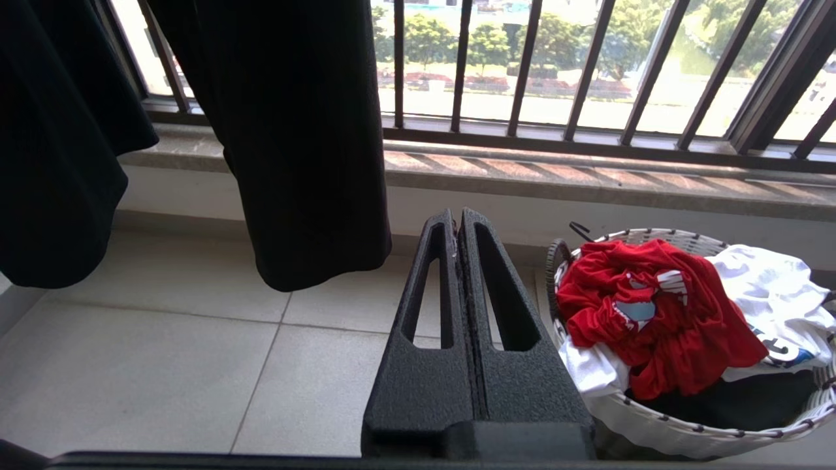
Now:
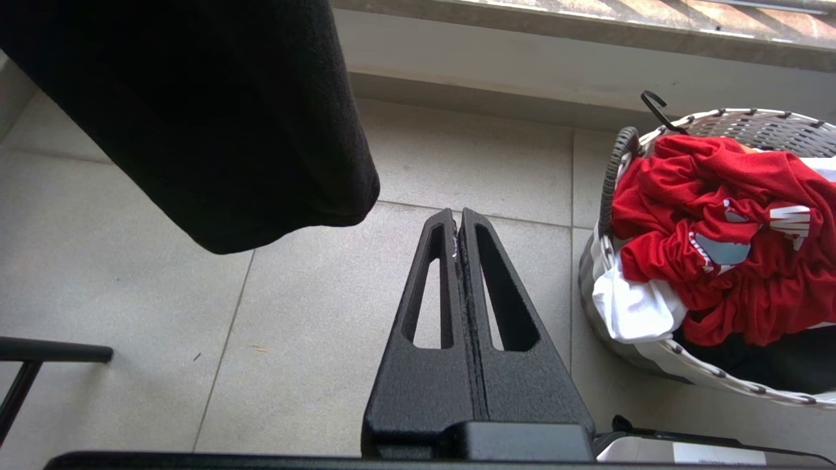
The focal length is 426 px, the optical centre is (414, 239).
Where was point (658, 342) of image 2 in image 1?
[610, 396]
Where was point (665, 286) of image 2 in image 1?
[605, 348]
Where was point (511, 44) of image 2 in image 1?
[473, 202]
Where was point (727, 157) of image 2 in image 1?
[623, 247]
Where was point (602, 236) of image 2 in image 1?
[554, 320]
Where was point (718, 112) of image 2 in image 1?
[625, 232]
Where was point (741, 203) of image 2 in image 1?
[638, 275]
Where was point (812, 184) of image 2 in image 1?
[676, 255]
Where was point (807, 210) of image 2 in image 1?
[679, 272]
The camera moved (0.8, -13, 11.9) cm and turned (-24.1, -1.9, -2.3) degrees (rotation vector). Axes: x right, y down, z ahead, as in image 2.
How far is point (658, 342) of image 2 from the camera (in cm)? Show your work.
Same point in image 1: (610, 396)
Lens distortion: small
Corrected for the turn = (610, 396) rotated by (24.1, 1.9, 2.3) degrees = (612, 219)
Disparity in y = 219 - 342 = -123 px
Pixels from centre = 219 - 239 = -20 px
Depth = (focal length * move down - pixels from centre * move ahead) / disparity = (426 * (-13) - (-20) * 11.9) / (-123) = (-5538 - (-238)) / (-123) = -5300 / (-123) = 43.1 cm
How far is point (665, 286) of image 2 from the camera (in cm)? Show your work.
Same point in image 1: (605, 348)
Lens distortion: small
Corrected for the turn = (605, 348) rotated by (24.1, 1.9, 2.3) degrees = (617, 174)
Disparity in y = 174 - 286 = -112 px
Pixels from centre = 174 - 239 = -65 px
Depth = (focal length * move down - pixels from centre * move ahead) / disparity = (426 * (-13) - (-65) * 11.9) / (-112) = (-5538 - (-773.5)) / (-112) = -4764.5 / (-112) = 42.5 cm
